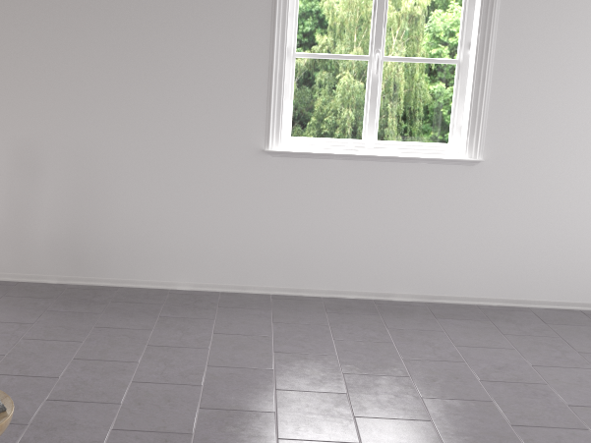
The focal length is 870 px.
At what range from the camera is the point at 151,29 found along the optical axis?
4941 millimetres

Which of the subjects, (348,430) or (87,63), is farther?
(87,63)

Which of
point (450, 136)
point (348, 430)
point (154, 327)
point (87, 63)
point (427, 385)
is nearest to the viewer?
point (348, 430)

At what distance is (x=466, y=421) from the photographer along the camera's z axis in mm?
3423

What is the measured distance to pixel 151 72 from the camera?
4.98 meters

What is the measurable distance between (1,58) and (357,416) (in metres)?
2.98

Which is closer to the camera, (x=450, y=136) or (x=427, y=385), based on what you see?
(x=427, y=385)

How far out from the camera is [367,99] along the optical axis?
5241 millimetres

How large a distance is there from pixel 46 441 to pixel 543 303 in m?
3.31

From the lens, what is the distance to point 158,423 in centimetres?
318

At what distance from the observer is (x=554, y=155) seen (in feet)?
16.9

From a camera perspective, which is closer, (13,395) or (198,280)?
(13,395)

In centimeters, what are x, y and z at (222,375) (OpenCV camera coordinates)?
(-32, 67, 375)

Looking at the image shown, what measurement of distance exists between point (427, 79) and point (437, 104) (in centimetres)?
16

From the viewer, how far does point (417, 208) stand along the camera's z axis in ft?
17.0

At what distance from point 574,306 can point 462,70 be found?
1547 mm

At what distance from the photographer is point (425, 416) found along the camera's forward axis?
136 inches

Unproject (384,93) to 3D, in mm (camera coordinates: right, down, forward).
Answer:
(520, -747, 5258)

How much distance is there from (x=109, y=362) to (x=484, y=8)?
2.86 meters

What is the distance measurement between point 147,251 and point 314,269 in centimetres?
100

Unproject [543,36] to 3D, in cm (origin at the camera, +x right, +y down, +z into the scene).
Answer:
(136, -101, 503)

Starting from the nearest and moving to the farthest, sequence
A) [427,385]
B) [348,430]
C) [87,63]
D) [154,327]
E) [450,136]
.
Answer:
1. [348,430]
2. [427,385]
3. [154,327]
4. [87,63]
5. [450,136]

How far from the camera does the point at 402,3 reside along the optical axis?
17.0ft
